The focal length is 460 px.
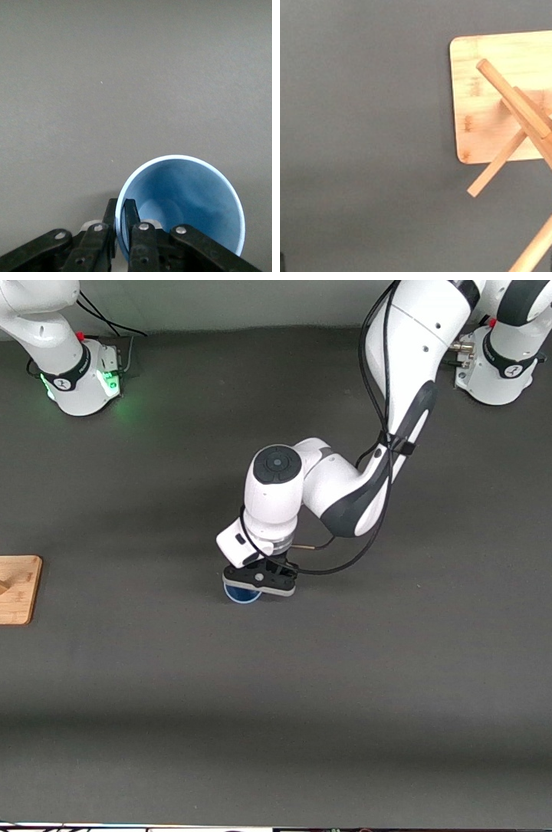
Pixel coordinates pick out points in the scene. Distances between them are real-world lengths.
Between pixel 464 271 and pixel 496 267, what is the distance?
43 millimetres

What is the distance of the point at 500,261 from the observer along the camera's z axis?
2.042ft

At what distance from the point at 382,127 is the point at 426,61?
3.97 inches

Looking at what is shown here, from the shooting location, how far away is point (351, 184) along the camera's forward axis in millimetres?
606

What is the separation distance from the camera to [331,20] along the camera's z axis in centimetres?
55.6

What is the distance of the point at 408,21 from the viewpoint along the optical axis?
55.1cm

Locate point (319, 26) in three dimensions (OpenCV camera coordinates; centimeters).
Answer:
(-11.9, -13.6, 55.8)

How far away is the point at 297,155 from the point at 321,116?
62 mm

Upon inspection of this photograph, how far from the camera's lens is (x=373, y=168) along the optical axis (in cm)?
59.9

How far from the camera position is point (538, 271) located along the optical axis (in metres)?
0.62

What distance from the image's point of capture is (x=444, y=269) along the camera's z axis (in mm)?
629

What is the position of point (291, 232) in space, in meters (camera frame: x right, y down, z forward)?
(-0.167, 0.129, 0.627)

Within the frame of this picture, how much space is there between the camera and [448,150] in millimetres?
588

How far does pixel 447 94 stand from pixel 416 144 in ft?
0.25

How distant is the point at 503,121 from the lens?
1.845ft

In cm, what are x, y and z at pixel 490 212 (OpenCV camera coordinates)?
(9.9, 10.1, 60.6)

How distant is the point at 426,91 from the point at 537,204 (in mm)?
210
